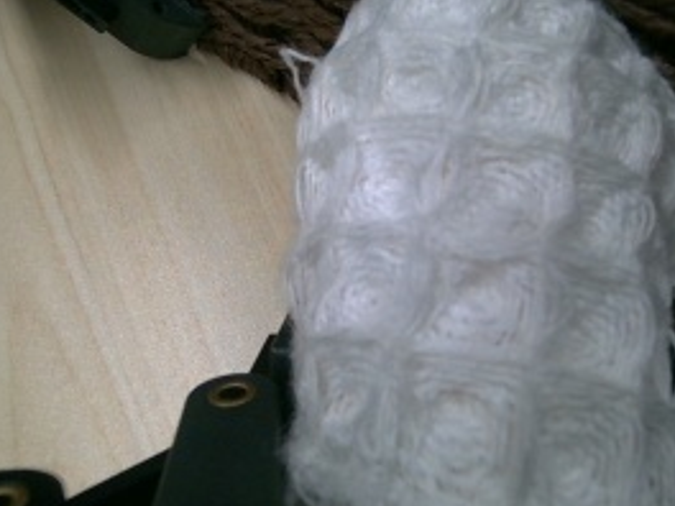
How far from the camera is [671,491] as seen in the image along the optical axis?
0.190 ft

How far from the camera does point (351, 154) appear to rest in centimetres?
7.2

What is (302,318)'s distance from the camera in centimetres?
7.2

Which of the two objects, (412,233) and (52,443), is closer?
(412,233)

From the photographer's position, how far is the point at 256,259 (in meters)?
0.137

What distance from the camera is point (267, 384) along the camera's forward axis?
0.077 meters

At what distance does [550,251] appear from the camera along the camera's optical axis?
62 mm

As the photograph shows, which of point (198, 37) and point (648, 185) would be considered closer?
point (648, 185)

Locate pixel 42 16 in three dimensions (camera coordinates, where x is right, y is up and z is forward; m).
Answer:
(-0.088, 0.072, 0.180)

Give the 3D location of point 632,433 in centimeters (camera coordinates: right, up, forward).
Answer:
(3.3, -2.0, 5.7)

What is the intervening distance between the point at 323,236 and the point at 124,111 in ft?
0.367

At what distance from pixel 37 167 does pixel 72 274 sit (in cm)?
3.5

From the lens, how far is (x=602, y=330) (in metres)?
0.061

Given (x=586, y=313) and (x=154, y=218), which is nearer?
(x=586, y=313)

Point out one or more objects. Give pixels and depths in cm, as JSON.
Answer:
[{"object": "white waffle-knit cloth", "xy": [487, 272], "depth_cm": 6.2}]

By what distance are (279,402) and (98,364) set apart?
0.074 m

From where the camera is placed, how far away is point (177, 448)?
6.5 centimetres

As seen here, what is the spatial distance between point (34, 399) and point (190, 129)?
76mm
